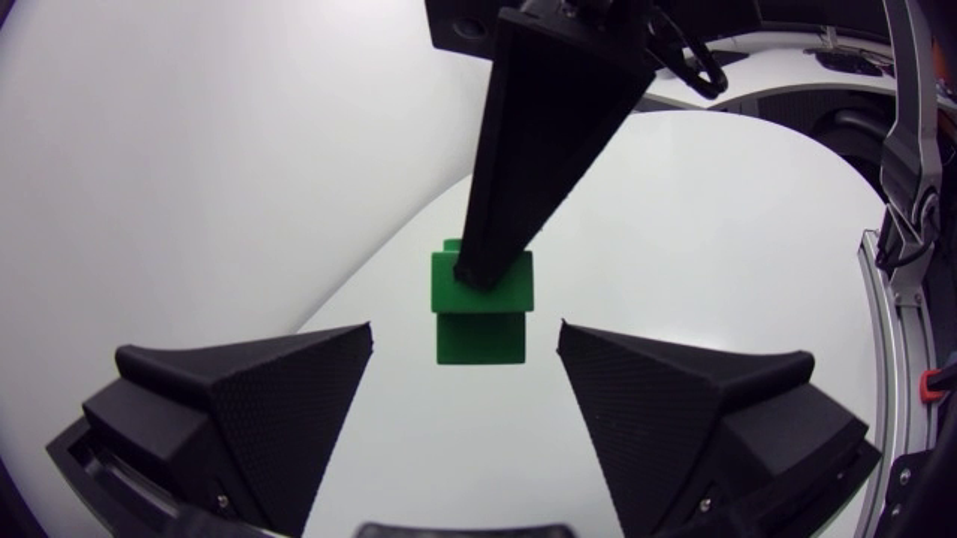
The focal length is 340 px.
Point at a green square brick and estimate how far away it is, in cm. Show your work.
Location: (480, 338)
Edges: (437, 338), (524, 338)
Apparent size = 524 - 437 = 87 px
Physical size ≈ 2.9 cm
Distance = focal length × physical size / apparent size = 340 × 2.9 / 87 = 11.3 cm
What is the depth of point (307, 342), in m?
0.074
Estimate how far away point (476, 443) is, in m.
0.292
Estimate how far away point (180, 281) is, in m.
0.456
